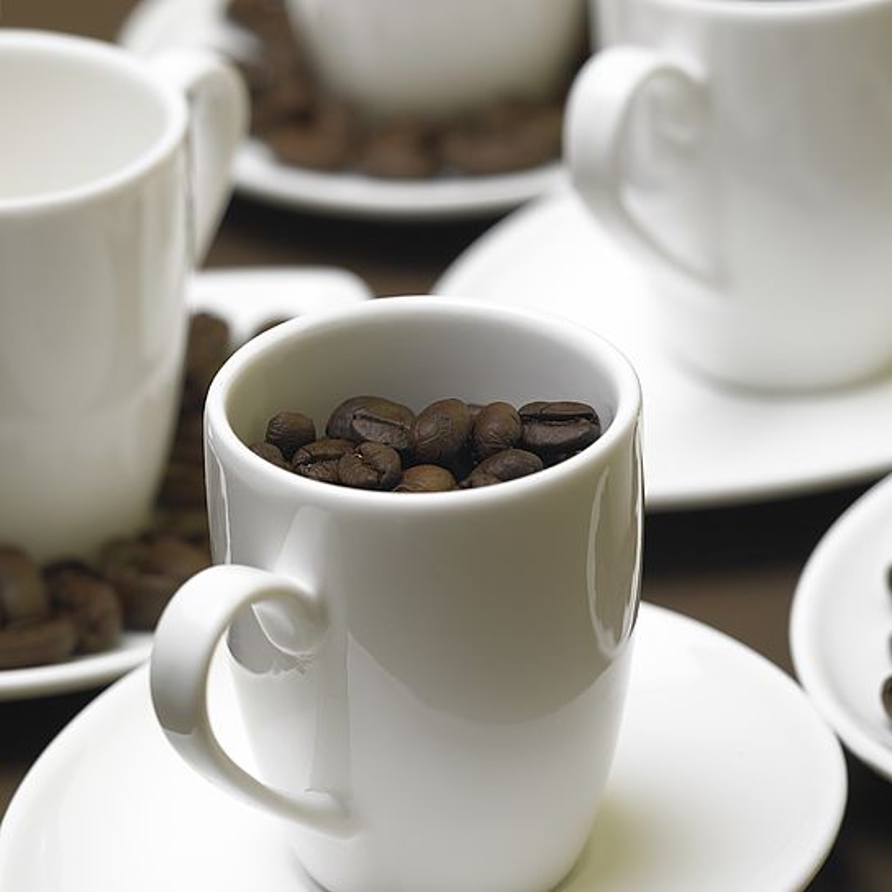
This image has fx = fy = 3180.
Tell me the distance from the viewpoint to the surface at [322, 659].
0.428 metres

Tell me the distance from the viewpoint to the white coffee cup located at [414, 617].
0.421 metres

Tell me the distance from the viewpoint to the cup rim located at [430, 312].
0.456 metres

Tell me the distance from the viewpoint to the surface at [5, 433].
0.524 metres

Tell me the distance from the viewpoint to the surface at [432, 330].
0.456 metres

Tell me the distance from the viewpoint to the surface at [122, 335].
0.523 metres

